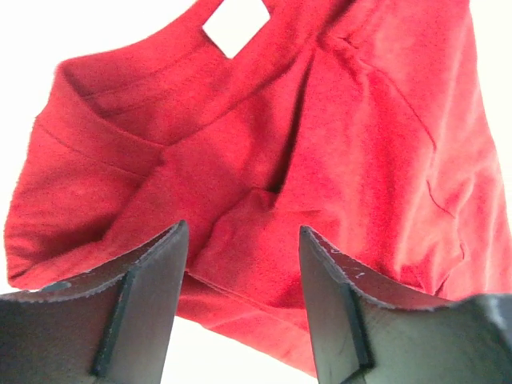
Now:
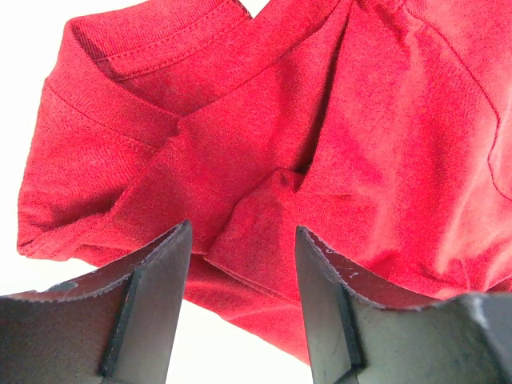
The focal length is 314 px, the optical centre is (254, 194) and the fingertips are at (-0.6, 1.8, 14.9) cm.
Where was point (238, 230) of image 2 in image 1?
[219, 245]
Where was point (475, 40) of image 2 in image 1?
[415, 83]
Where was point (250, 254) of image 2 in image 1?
[230, 266]
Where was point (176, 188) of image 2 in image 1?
[162, 211]
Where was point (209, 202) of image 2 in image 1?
[191, 222]
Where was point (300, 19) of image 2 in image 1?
[271, 59]
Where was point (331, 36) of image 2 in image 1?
[298, 73]
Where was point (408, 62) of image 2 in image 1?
[361, 96]
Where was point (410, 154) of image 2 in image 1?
[366, 174]
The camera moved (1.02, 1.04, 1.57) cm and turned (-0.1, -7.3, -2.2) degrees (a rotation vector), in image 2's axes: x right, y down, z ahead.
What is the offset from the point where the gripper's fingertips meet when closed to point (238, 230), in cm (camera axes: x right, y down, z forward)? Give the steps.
Same point in image 1: (219, 245)
Lens distortion: small
Without the rotation = (219, 245) rotated by (0.1, 7.3, 2.2) degrees = (257, 244)
Parallax in x = 257 - 238 = 19 px
Pixels from centre = 257 - 254 = 3 px
Depth = (focal length * move right - pixels from centre * move ahead) / parallax = (314 * 1.02 - 3 * 1.57) / 19 = (320.28 - 4.71) / 19 = 315.57 / 19 = 16.6 cm
Right of the camera = (x - centre x) * depth / focal length = (238 - 254) * 16.6 / 314 = -0.8 cm
Down from the camera = (y - centre y) * depth / focal length = (230 - 194) * 16.6 / 314 = 1.9 cm
Offset = (right, down, depth) - fingertips = (-0.8, 1.9, 16.6) - (-0.6, 1.8, 14.9) = (-0.2, 0.1, 1.7) cm
Is that point where the fingertips would close? maybe
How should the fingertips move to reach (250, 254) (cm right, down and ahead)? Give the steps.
Same point in image 1: (230, 266)
Lens distortion: small
Without the rotation = (230, 266) rotated by (0.1, 7.3, 2.2) degrees = (267, 265)
Parallax in x = 267 - 250 = 17 px
Pixels from centre = 267 - 254 = 13 px
Depth = (focal length * move right - pixels from centre * move ahead) / parallax = (314 * 1.02 - 13 * 1.57) / 17 = (320.28 - 20.41) / 17 = 299.87 / 17 = 17.6 cm
Right of the camera = (x - centre x) * depth / focal length = (250 - 254) * 17.6 / 314 = -0.2 cm
Down from the camera = (y - centre y) * depth / focal length = (254 - 194) * 17.6 / 314 = 3.4 cm
Offset = (right, down, depth) - fingertips = (-0.2, 3.4, 17.6) - (-0.6, 1.8, 14.9) = (0.4, 1.6, 2.7) cm
Is that point where the fingertips would close? no
